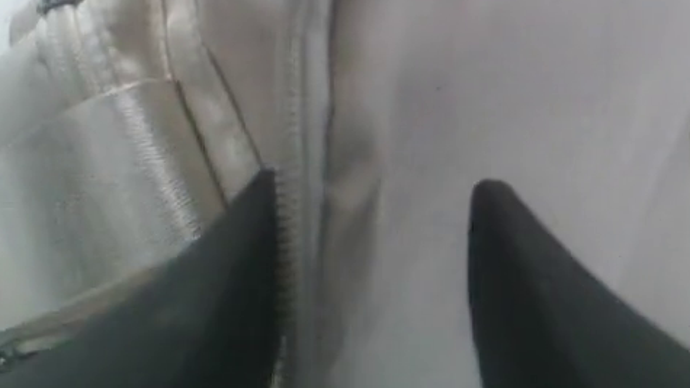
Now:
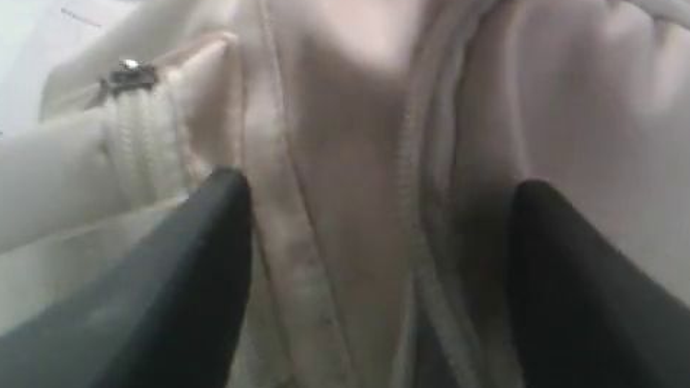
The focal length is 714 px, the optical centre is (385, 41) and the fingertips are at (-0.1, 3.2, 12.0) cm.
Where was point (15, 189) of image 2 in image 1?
out of view
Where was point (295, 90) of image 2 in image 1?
out of view
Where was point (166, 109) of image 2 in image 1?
[89, 19]
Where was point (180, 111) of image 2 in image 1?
[102, 18]
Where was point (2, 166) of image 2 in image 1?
out of view
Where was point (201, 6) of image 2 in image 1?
out of view
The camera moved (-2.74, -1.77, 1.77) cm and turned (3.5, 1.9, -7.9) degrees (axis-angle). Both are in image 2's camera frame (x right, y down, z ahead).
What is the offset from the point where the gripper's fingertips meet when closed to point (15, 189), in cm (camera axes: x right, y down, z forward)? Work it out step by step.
Match in image 1: out of view, so can't triangulate
Depth ≈ 15.2 cm
Right of the camera = (x − centre x) × depth / focal length = (15 − 385) × 15.2 / 714 = -7.9 cm
Down from the camera = (y − centre y) × depth / focal length = (189 − 41) × 15.2 / 714 = 3.2 cm
Offset = (right, down, depth) − fingertips = (-7.9, 3.2, 15.2) − (-0.1, 3.2, 12.0) = (-7.8, 0.0, 3.2) cm
Between the fingers? no
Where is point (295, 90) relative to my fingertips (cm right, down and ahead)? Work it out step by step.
Match in image 1: out of view, so can't triangulate
Depth ≈ 14.4 cm
Right of the camera = (x − centre x) × depth / focal length = (295 − 385) × 14.4 / 714 = -1.8 cm
Down from the camera = (y − centre y) × depth / focal length = (90 − 41) × 14.4 / 714 = 1.0 cm
Offset = (right, down, depth) − fingertips = (-1.8, 1.0, 14.4) − (-0.1, 3.2, 12.0) = (-1.7, -2.2, 2.4) cm
Between the fingers? no
